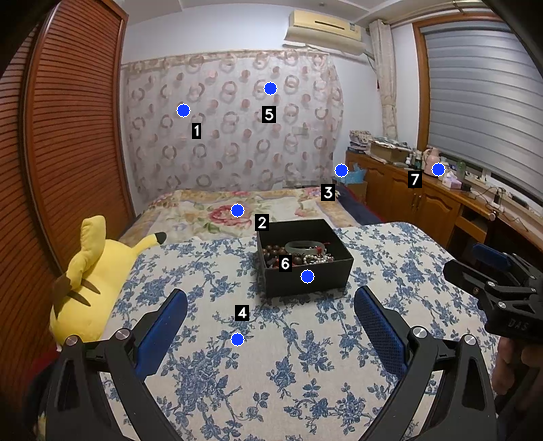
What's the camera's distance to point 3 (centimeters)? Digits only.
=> 232
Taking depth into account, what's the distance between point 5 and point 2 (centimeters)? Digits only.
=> 141
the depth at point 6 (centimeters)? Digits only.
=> 28
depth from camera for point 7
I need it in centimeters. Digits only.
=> 125
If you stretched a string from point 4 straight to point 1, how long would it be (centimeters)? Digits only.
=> 212
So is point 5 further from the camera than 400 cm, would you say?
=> Nope
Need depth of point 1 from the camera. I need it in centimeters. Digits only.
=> 167
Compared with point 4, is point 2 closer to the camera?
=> Nope
